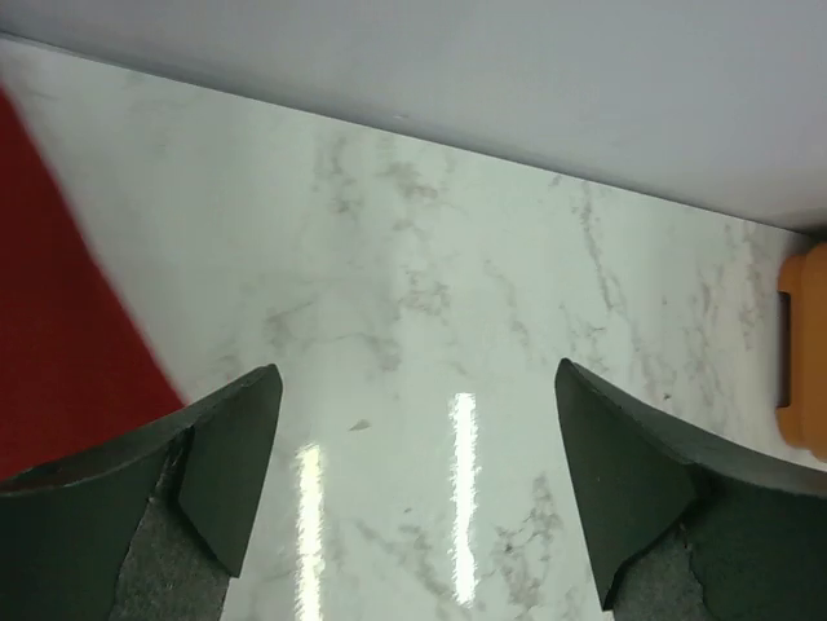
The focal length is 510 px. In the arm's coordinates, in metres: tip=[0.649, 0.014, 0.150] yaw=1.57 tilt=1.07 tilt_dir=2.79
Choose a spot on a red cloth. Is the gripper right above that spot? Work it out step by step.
Red cloth: pixel (82, 381)
Where the gripper would land: (281, 367)
Offset right in the picture ≈ -0.088 m
Offset up in the picture ≈ -0.005 m
Picture right, in the arm's axes = (cos(yaw), sin(yaw)) = (cos(1.57), sin(1.57)) = (0.001, 1.000)
Picture up, in the arm's axes = (-sin(yaw), cos(yaw)) = (-1.000, 0.001)
Move = offset right × picture right + offset up × picture up = -0.088 × (0.001, 1.000) + (-0.005) × (-1.000, 0.001) = (0.005, -0.088) m
Goal = tip + move = (0.649, 0.014) + (0.005, -0.088) = (0.654, -0.074) m
Distance to move = √(0.005² + (-0.088)²) = 0.088 m
Lined up (within 0.02 m)? 0.088 ≥ 0.02, so no
